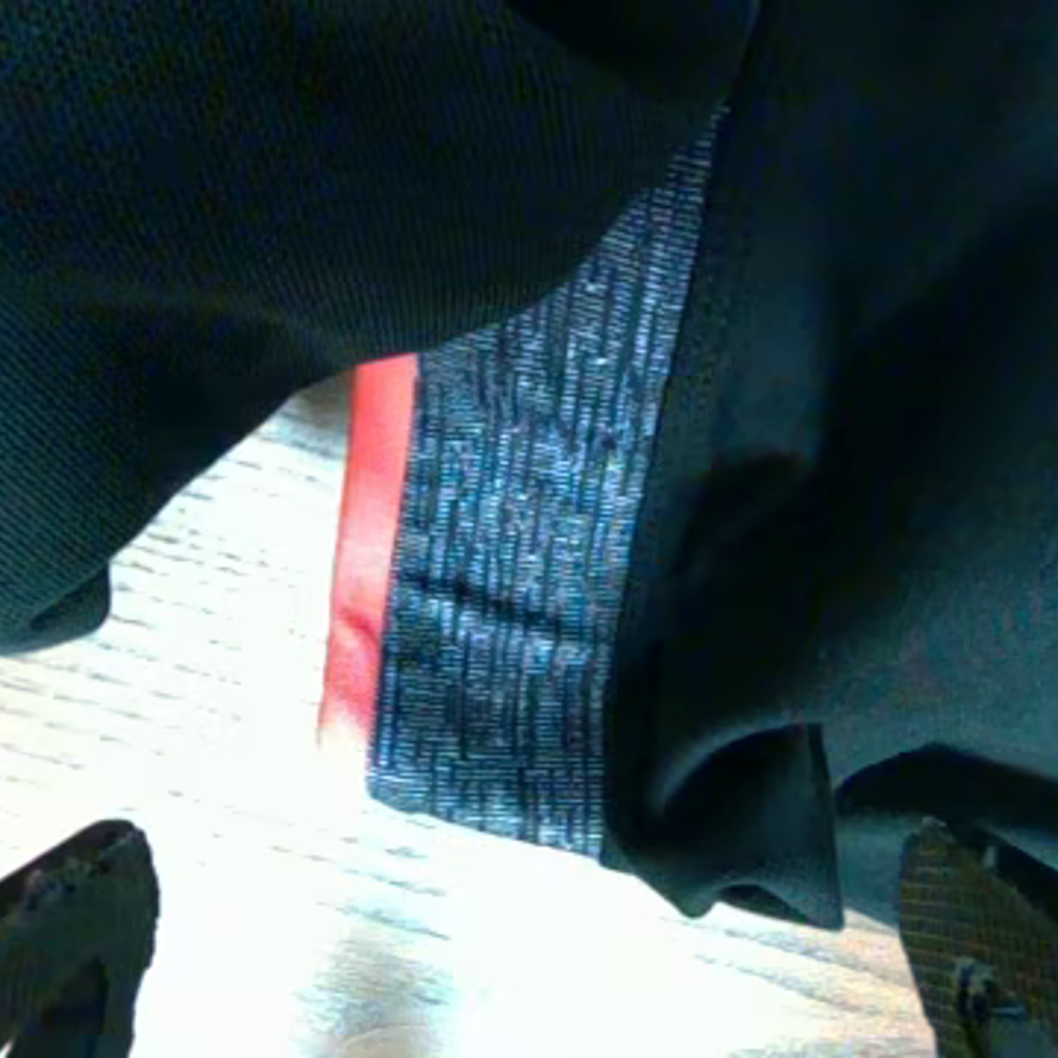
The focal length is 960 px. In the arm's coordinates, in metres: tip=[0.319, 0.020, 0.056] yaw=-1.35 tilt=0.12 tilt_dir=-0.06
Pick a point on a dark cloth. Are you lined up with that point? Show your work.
Dark cloth: at (1047, 533)
Where the gripper would land: (512, 639)
Error right in the picture ≈ 0.074 m
Error up in the picture ≈ 0.020 m
Picture right, in the arm's axes = (cos(yaw), sin(yaw)) = (cos(-1.35), sin(-1.35)) = (0.219, -0.976)
Picture up, in the arm's axes = (-sin(yaw), cos(yaw)) = (0.976, 0.219)
Move = error right · picture right + error up · picture up = 0.074 · (0.219, -0.976) + 0.020 · (0.976, 0.219) = (0.036, -0.068) m
Target = tip + move = (0.319, 0.020) + (0.036, -0.068) = (0.355, -0.048) m
Length of the move = √(0.036² + (-0.068)²) = 0.077 m
Lined up (within 0.02 m)? 0.077 ≥ 0.02, so no
